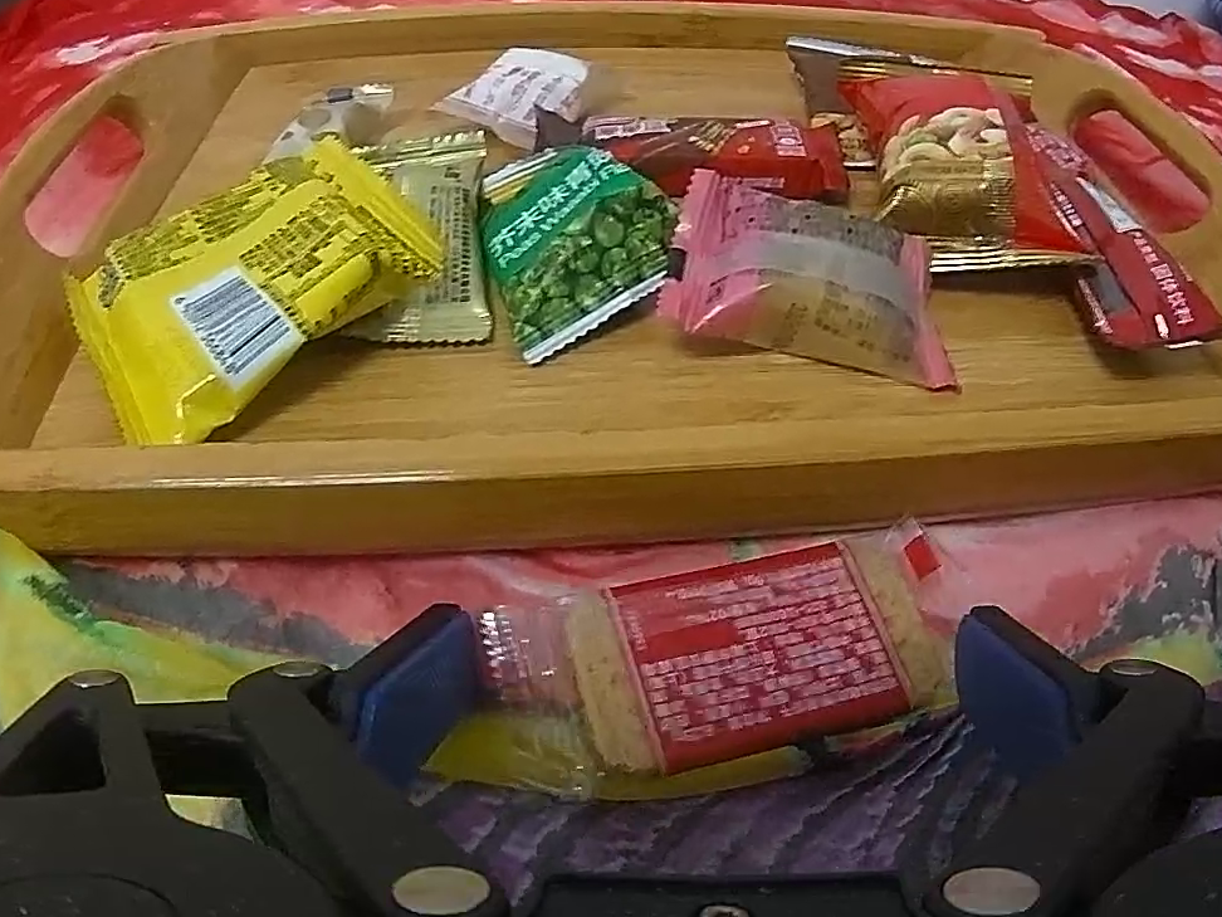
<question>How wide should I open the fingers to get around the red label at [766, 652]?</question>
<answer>4.3 centimetres</answer>
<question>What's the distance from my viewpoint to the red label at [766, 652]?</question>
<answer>15.4 centimetres</answer>
